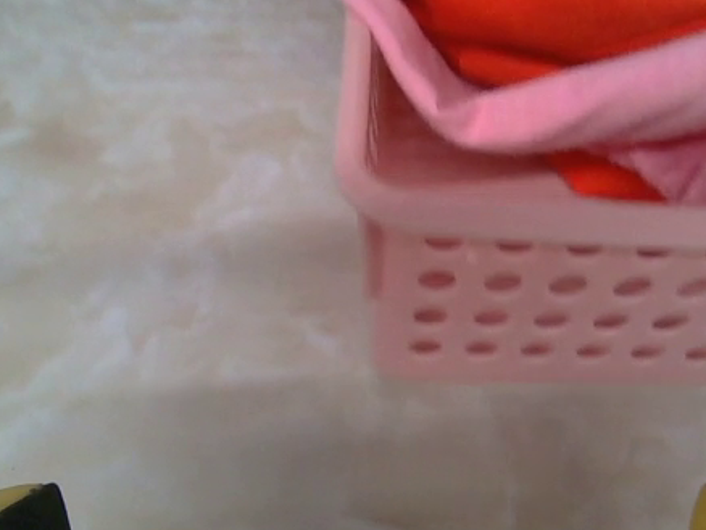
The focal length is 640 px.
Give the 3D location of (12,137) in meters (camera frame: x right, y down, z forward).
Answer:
(-0.137, -0.051, 0.260)

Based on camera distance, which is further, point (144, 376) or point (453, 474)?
point (144, 376)

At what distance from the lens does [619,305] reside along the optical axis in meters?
0.144

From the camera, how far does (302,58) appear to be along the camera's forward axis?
0.974 ft

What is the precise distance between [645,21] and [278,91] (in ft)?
0.538

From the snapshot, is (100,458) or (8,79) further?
(8,79)

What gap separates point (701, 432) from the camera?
174 millimetres

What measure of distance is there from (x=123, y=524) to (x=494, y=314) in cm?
10.7

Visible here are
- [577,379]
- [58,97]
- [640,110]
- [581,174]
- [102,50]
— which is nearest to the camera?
[640,110]

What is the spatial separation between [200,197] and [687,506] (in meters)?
0.185

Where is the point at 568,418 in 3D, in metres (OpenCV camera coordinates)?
(0.061, 0.044, 0.177)

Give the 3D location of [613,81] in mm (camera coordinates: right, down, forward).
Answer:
(64, -45, 153)

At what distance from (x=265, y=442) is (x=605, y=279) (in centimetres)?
9.9

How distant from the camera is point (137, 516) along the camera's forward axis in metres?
0.161

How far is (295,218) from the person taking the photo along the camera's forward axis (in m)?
0.230

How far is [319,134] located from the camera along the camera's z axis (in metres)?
0.261

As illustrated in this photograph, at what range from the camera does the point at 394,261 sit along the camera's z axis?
135mm

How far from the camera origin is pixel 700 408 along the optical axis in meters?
0.178

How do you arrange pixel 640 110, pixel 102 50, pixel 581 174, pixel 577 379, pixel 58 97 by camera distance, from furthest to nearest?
1. pixel 102 50
2. pixel 58 97
3. pixel 581 174
4. pixel 577 379
5. pixel 640 110

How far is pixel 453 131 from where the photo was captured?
0.530 feet

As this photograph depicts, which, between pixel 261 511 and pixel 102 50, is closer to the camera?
pixel 261 511

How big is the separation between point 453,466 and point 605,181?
0.106 meters

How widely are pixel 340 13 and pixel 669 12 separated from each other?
0.202 meters
